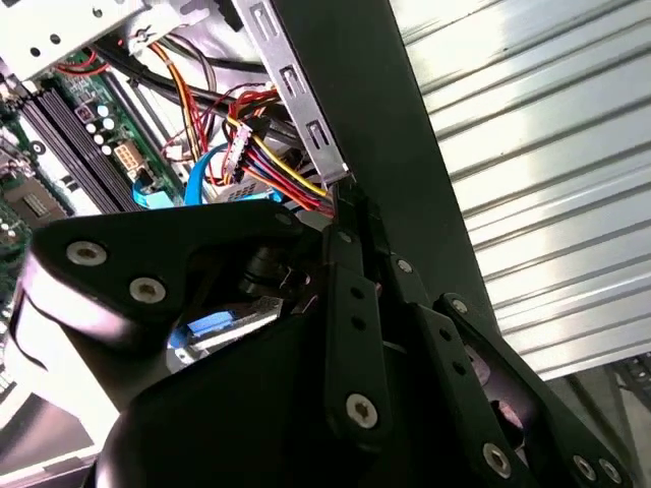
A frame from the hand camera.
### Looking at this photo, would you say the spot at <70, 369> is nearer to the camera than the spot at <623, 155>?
Yes.

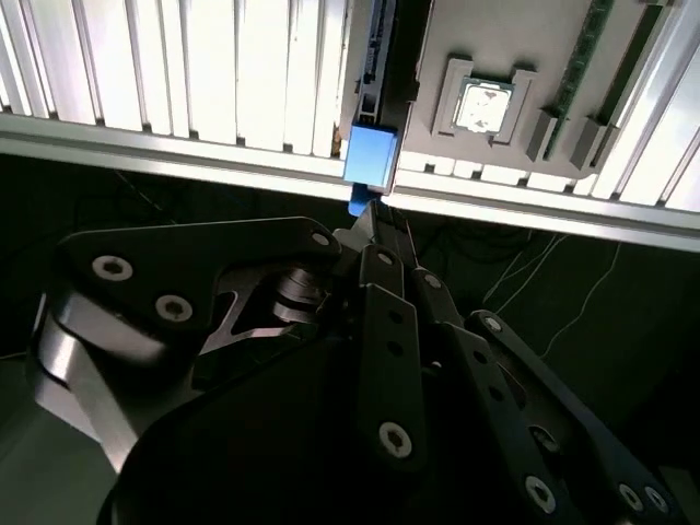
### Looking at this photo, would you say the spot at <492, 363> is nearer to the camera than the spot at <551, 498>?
No.

